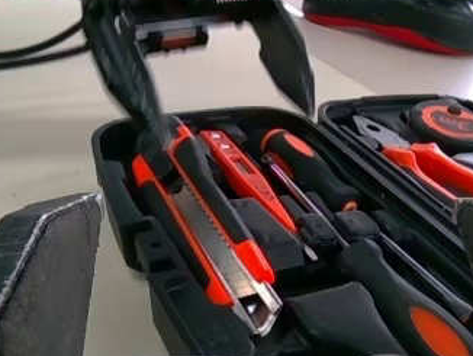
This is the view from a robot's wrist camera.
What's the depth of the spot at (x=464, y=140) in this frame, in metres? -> That's 0.371 metres.
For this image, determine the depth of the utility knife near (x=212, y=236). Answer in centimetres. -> That's 24.2 centimetres.
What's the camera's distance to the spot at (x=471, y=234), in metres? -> Somewhere near 0.100 metres.
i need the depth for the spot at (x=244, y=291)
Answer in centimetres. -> I'd say 21.7 centimetres.
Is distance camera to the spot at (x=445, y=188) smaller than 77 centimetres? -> Yes
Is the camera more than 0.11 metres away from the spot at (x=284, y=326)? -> Yes
